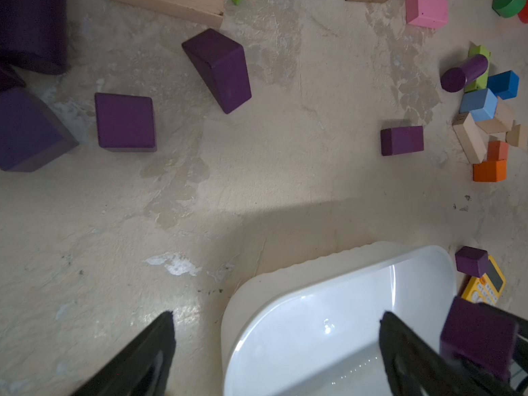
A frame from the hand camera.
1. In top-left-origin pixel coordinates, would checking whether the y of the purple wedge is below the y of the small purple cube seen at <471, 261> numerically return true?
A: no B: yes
B: yes
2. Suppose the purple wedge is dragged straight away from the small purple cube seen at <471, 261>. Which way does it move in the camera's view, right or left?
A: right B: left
B: left
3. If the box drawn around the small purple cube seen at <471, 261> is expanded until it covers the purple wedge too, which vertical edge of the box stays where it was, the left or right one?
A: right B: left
A: right
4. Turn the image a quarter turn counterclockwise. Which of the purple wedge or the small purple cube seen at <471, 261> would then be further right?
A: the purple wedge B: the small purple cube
B: the small purple cube
